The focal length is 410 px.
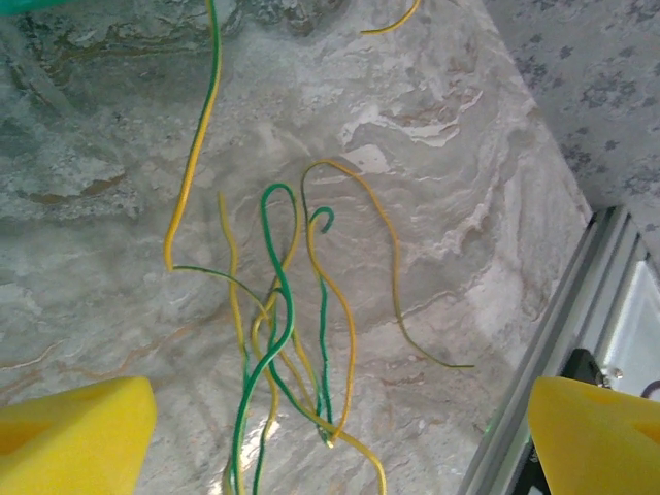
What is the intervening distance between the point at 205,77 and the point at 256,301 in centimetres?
11.8

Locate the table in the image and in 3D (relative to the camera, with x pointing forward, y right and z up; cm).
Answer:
(443, 135), at (30.7, 8.3, 8.6)

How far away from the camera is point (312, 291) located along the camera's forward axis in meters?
0.22

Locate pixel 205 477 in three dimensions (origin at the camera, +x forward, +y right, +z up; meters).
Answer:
(0.178, -0.058, -0.102)

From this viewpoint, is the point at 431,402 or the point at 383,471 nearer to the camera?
the point at 383,471

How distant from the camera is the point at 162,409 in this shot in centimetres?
17.3

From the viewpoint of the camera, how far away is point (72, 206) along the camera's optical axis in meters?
0.17

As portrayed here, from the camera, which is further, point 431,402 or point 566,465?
point 431,402

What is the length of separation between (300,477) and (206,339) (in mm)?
86

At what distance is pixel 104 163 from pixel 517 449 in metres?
0.33

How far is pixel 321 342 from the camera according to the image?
0.22m

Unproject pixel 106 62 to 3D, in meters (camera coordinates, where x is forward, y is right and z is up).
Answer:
(0.181, -0.104, 0.084)

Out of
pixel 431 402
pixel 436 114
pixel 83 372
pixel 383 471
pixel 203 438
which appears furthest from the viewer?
pixel 436 114

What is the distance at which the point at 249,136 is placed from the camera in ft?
0.71

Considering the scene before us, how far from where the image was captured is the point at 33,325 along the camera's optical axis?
153mm

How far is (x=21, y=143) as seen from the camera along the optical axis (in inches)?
6.27

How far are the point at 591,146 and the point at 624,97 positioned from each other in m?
0.06

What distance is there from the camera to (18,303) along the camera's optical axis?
151 millimetres
